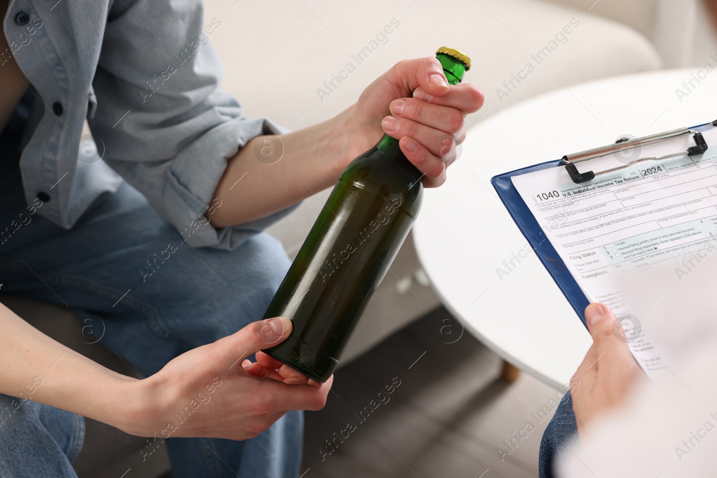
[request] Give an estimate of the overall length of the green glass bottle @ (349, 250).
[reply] Approx. 24.7 cm
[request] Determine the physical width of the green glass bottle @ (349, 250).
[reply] Approx. 5.8 cm
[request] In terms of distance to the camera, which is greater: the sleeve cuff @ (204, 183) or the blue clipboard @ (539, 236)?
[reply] The sleeve cuff
